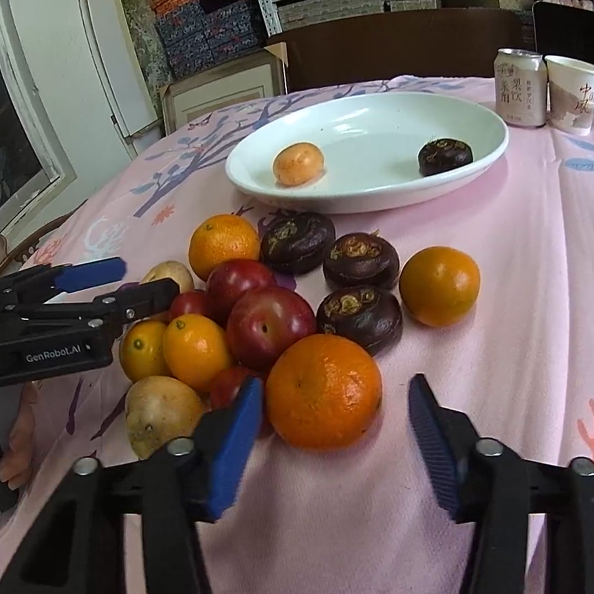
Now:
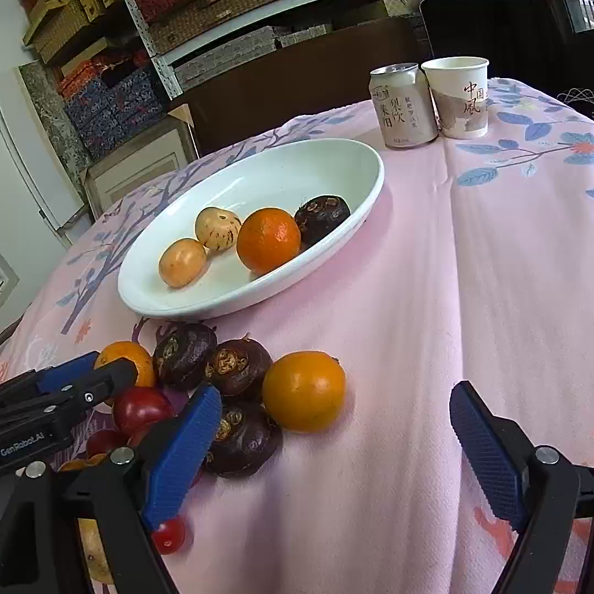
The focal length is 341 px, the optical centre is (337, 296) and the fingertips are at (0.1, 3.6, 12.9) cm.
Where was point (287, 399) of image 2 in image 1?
[432, 281]
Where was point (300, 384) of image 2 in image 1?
[443, 273]
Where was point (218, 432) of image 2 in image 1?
[345, 308]
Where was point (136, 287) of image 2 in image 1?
[246, 174]
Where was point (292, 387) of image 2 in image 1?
[435, 273]
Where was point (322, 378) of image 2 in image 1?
[464, 273]
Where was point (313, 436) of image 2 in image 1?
[435, 332]
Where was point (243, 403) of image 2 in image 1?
[372, 286]
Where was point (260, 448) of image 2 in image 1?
[390, 329]
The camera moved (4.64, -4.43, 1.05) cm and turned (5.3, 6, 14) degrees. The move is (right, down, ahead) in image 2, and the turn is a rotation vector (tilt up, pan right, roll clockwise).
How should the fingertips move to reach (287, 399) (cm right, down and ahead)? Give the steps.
Match in image 1: (432, 281)
Lens distortion: small
Corrected for the turn = (432, 281) rotated by (-5.3, -6, -14) degrees = (392, 295)
Shift in x = 392 - 287 = 105 px
Pixels from centre = 392 - 337 = 55 px
Depth = (focal length * move right - pixels from centre * move ahead) / shift = (341 * 4.64 - 55 * 1.05) / 105 = (1582.24 - 57.75) / 105 = 1524.49 / 105 = 14.5 cm
Right of the camera ~ -2.2 cm
Down from the camera ~ 4.6 cm
Offset = (right, down, depth) - fingertips = (-2.2, 4.6, 14.5) - (0.1, 3.6, 12.9) = (-2.3, 1.0, 1.6) cm
Between the fingers? maybe
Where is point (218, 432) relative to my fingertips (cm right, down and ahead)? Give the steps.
Match in image 1: (345, 308)
Lens distortion: too large to triangulate
Depth ~ 14.3 cm
Right of the camera ~ -5.5 cm
Down from the camera ~ 6.3 cm
Offset = (right, down, depth) - fingertips = (-5.5, 6.3, 14.3) - (0.1, 3.6, 12.9) = (-5.6, 2.7, 1.4) cm
Between the fingers? no
